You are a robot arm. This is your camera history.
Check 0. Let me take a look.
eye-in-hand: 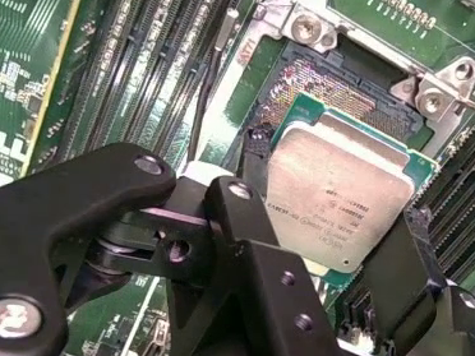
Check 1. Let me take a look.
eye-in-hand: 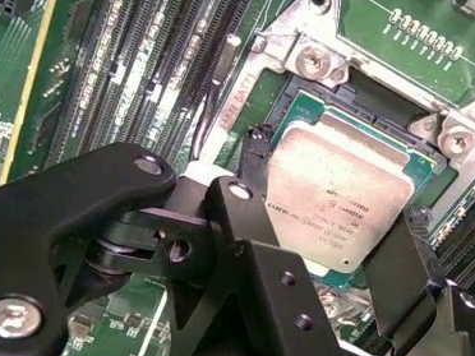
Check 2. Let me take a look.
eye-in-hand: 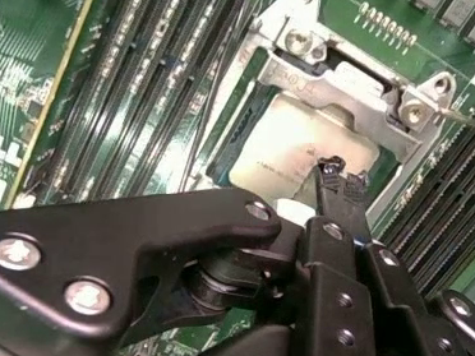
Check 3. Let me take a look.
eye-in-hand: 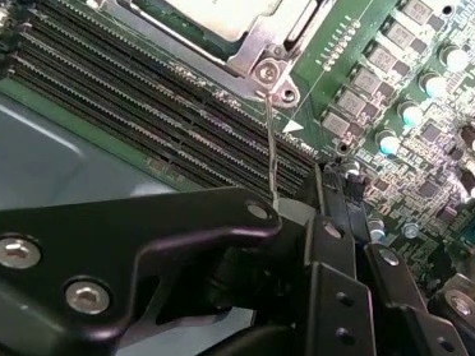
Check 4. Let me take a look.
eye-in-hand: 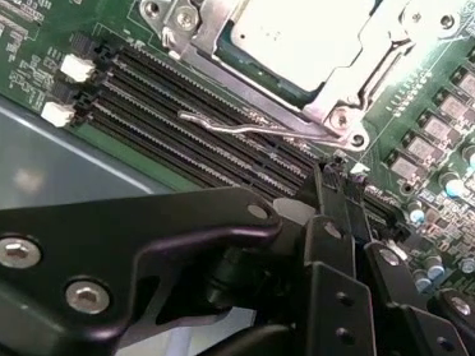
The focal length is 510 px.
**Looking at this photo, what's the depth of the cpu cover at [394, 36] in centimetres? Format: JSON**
{"result_cm": 18.8}

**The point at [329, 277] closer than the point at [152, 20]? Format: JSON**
{"result": true}

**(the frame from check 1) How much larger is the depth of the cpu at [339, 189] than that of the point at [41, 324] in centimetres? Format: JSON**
{"result_cm": 7.7}

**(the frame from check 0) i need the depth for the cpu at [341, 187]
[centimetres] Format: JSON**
{"result_cm": 14.4}

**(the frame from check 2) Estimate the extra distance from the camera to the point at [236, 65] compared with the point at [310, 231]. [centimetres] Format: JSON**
{"result_cm": 5.1}

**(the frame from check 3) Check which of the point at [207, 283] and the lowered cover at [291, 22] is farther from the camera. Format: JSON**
{"result": "lowered cover at [291, 22]"}

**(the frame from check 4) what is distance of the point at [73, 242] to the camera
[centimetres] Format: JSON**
{"result_cm": 8.3}

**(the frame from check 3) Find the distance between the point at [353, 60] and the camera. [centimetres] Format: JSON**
{"result_cm": 19.9}

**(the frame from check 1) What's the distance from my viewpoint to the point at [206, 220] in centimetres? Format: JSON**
{"result_cm": 11.1}

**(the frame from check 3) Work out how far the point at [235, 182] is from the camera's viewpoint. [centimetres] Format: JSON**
{"result_cm": 22.5}

